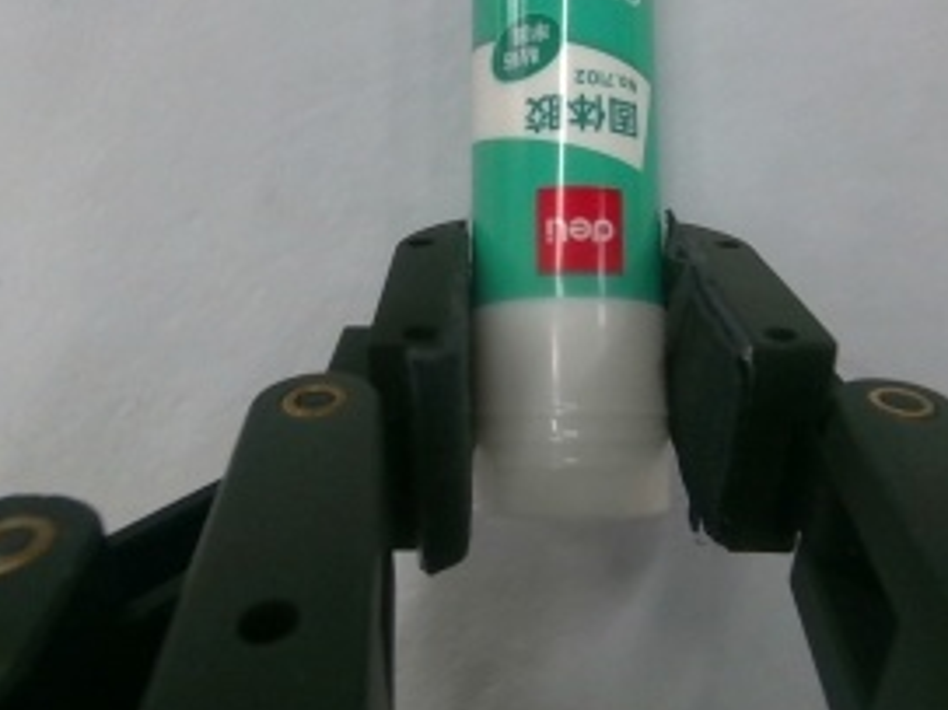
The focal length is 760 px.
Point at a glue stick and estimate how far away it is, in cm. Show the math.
Position in the image: (568, 229)
Edges: (475, 230), (660, 226)
Size in the image = sqrt((660 - 475)^2 + (230 - 226)^2) = 185 px
Actual size: about 2.2 cm
Distance = focal length * actual size / size in the image = 760 * 2.2 / 185 = 9.0 cm
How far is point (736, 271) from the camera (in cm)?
8.6
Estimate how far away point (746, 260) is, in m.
0.09
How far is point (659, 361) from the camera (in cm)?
8.8
